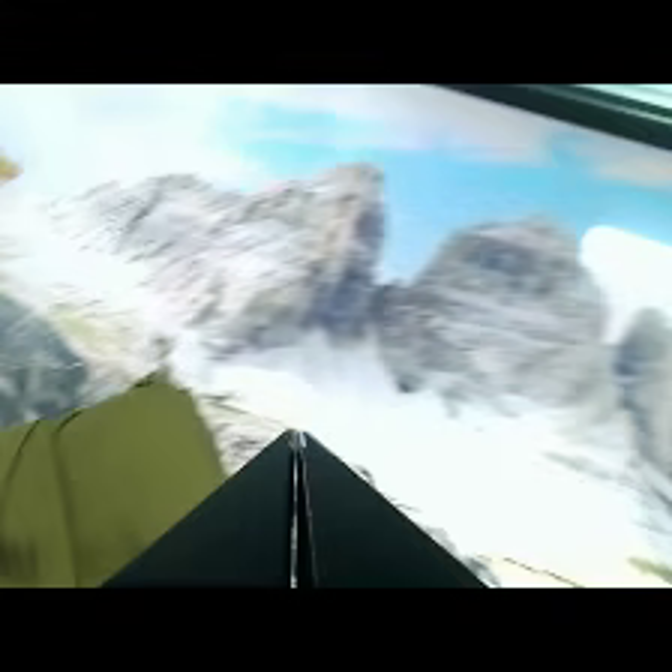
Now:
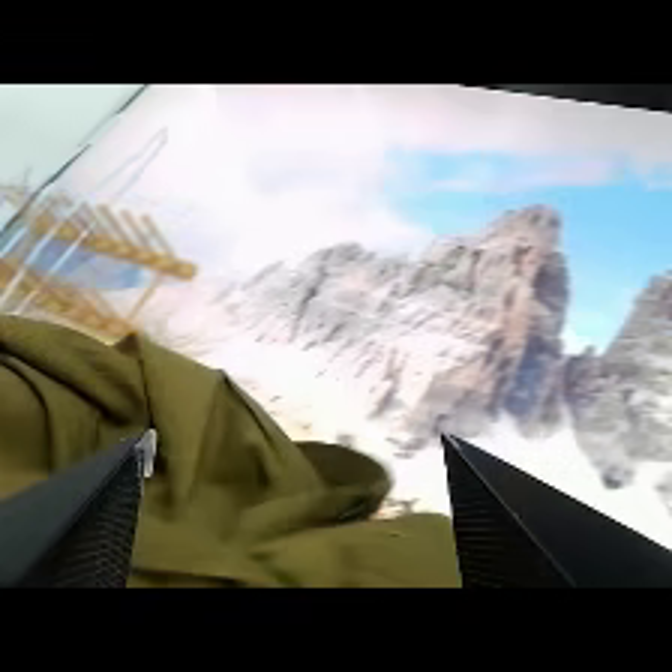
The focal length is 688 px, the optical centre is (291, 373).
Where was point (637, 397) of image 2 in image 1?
[434, 321]
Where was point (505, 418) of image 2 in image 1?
[318, 332]
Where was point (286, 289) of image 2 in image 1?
[116, 207]
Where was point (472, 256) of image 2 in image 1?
[303, 197]
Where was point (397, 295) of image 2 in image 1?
[229, 222]
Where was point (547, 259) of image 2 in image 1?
[369, 206]
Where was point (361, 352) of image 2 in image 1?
[188, 268]
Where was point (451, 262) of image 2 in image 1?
[283, 199]
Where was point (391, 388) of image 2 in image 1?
[213, 301]
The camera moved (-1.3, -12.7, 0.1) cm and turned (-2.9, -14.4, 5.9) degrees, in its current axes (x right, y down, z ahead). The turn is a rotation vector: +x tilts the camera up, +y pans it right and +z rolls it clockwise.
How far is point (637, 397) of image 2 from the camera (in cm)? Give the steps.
Match in image 1: (434, 321)
Lens distortion: small
With the camera's turn undone = (434, 321) rotated by (2.9, 14.4, -5.9) degrees = (621, 254)
Disparity in y = 254 - 397 = -143 px
Pixels from centre = 254 - 373 = -119 px
Depth = (focal length * move down - pixels from centre * move ahead) / disparity = (688 * (-12.7) - (-119) * 0.1) / (-143) = (-8737.6 - (-11.9)) / (-143) = -8725.7 / (-143) = 61.0 cm
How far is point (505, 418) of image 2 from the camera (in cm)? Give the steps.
Match in image 1: (318, 332)
Lens distortion: small
With the camera's turn undone = (318, 332) rotated by (2.9, 14.4, -5.9) degrees = (490, 282)
Disparity in y = 282 - 418 = -136 px
Pixels from centre = 282 - 373 = -91 px
Depth = (focal length * move down - pixels from centre * move ahead) / disparity = (688 * (-12.7) - (-91) * 0.1) / (-136) = (-8737.6 - (-9.1)) / (-136) = -8728.5 / (-136) = 64.2 cm
